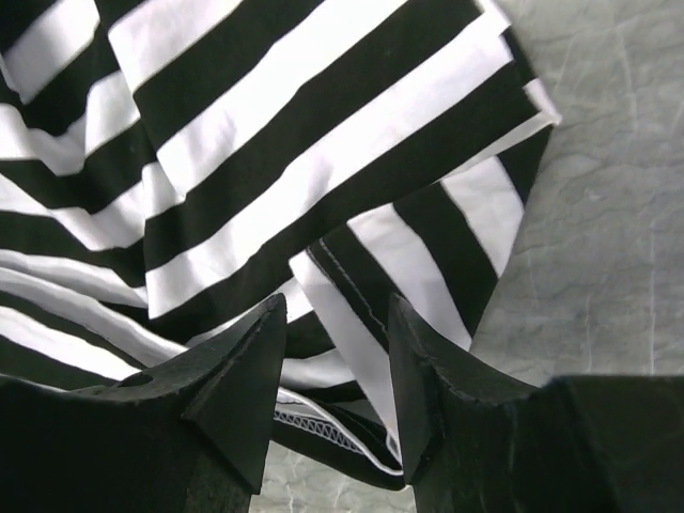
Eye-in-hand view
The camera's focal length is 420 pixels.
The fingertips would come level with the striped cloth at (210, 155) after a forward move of 6 centimeters.
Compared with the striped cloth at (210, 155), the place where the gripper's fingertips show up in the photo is lower.
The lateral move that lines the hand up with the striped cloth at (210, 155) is 5 centimeters to the left.
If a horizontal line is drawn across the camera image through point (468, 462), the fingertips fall above it.
